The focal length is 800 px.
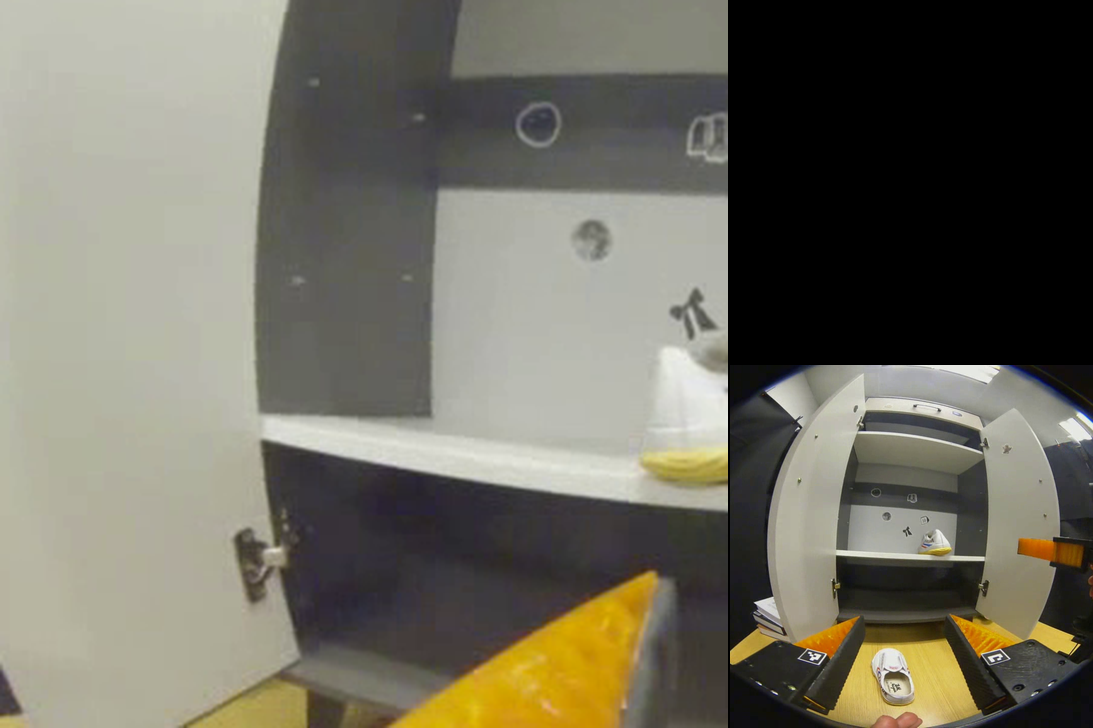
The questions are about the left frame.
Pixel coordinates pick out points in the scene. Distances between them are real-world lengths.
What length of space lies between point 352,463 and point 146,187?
314 mm

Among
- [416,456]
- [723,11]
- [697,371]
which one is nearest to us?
[697,371]

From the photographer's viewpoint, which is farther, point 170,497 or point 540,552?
point 540,552

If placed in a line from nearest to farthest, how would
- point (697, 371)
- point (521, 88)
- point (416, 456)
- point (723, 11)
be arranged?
point (697, 371), point (416, 456), point (723, 11), point (521, 88)

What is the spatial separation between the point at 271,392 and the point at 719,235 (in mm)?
390

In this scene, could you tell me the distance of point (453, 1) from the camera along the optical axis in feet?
2.239

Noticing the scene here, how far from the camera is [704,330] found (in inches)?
23.89

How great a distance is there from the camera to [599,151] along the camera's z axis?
2.083 feet

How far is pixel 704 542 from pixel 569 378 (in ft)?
0.684

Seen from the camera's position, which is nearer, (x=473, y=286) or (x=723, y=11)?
(x=723, y=11)

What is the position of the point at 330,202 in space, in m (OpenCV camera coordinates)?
(-0.031, -0.137, 0.593)

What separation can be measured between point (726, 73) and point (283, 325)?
431 mm

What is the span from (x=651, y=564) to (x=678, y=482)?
0.320 metres

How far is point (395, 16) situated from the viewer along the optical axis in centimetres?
61.5

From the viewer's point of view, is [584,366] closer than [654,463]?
No

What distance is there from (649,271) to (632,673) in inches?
22.57

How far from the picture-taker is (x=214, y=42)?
45.4cm

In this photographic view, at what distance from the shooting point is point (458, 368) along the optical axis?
753 mm

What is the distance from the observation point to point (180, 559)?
0.481 m

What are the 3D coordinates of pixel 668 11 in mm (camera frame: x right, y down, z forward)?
(242, -355, 576)

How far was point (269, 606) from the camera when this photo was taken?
0.547 m

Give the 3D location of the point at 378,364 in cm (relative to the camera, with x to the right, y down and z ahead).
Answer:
(1.3, 0.0, 67.7)

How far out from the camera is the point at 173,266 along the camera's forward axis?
0.467 m
